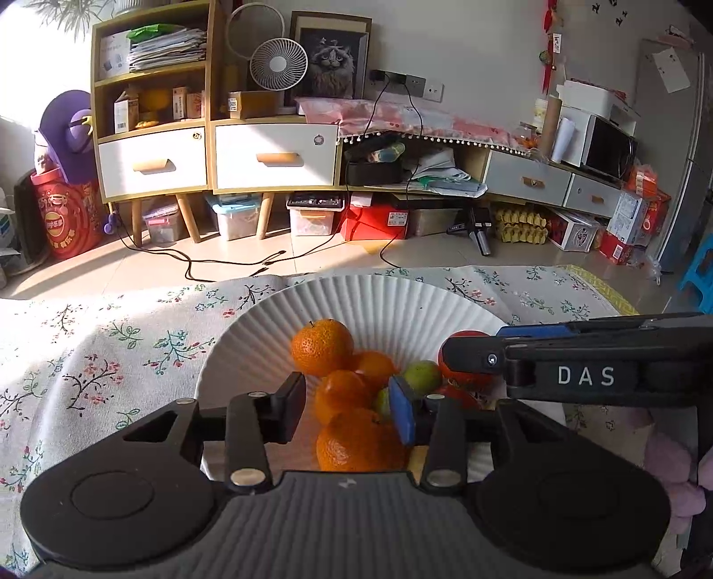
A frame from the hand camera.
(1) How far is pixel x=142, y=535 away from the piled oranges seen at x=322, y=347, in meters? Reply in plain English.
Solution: In the real scene, pixel x=142, y=535 and the piled oranges seen at x=322, y=347 are separated by 0.144 m, point to point.
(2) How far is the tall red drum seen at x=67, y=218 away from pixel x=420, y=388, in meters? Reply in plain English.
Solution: In the real scene, the tall red drum seen at x=67, y=218 and pixel x=420, y=388 are separated by 1.218 m, point to point.
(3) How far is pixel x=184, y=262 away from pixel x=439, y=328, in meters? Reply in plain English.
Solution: In the real scene, pixel x=184, y=262 and pixel x=439, y=328 are separated by 0.876 m, point to point.
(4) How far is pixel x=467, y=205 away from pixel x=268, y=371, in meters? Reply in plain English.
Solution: In the real scene, pixel x=467, y=205 and pixel x=268, y=371 are separated by 1.116 m, point to point.
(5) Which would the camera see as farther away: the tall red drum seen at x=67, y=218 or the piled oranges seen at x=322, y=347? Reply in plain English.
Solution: Comparing the piled oranges seen at x=322, y=347 and the tall red drum seen at x=67, y=218, the more distant object is the tall red drum.
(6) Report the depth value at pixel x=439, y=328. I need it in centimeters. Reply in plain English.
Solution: Pixel x=439, y=328 sits 22.8 cm from the camera.
